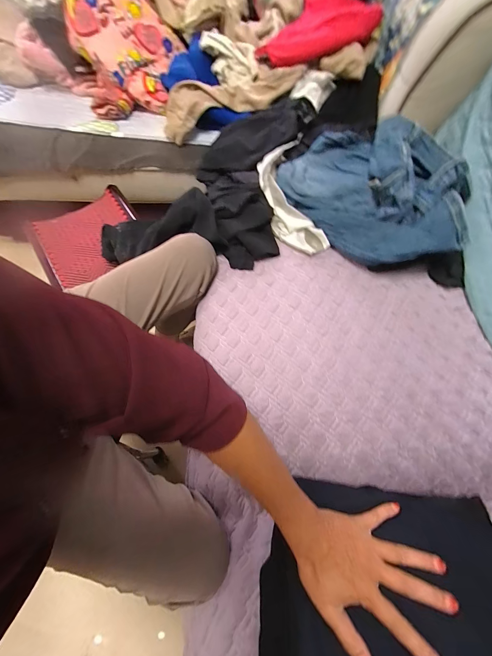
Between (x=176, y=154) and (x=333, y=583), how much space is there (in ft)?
3.206

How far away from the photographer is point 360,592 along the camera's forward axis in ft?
0.961

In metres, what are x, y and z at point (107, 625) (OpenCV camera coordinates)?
(-0.340, 0.730, 0.630)

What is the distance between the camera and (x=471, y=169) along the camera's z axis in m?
0.531

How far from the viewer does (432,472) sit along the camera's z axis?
40.1cm

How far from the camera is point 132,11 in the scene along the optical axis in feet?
2.402

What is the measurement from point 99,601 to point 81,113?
1378mm

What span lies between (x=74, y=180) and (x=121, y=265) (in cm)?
52.9

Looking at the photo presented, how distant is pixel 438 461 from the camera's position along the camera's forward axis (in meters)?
0.402

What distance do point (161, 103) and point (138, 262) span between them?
0.617 m

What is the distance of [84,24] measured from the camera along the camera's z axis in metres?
0.722

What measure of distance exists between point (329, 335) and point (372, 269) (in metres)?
0.185

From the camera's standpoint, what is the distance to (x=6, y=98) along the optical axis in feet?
2.830

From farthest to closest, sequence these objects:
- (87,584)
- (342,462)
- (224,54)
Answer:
1. (224,54)
2. (87,584)
3. (342,462)

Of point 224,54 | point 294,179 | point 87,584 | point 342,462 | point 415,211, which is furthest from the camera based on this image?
point 224,54

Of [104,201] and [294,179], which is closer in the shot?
[294,179]

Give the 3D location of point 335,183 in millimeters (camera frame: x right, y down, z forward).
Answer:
(185, -298, 528)

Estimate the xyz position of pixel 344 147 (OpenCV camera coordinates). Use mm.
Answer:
(205, -377, 535)

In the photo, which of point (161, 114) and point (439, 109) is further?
point (161, 114)

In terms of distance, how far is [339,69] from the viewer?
70.5 cm

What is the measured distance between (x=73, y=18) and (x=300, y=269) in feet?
3.154

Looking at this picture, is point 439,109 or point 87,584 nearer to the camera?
point 439,109

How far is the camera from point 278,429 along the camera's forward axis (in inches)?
17.28
